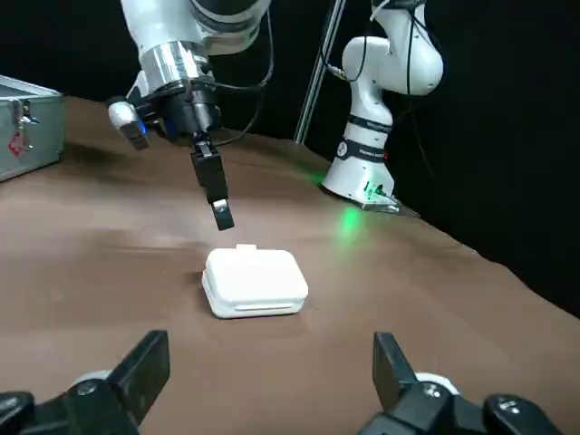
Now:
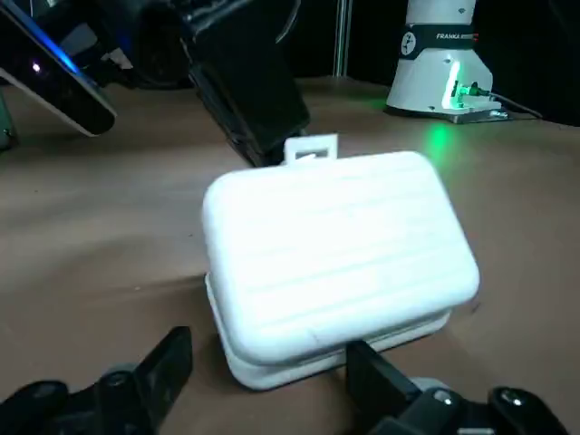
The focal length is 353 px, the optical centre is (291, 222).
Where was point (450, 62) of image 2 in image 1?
[366, 169]
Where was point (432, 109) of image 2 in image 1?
[350, 196]
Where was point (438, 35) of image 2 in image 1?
[360, 150]
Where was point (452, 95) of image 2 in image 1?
[364, 190]
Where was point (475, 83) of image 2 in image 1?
[381, 185]
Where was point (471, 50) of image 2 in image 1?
[382, 163]
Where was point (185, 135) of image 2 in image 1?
[178, 179]
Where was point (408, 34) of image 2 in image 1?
[342, 143]
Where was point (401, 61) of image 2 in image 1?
[336, 158]
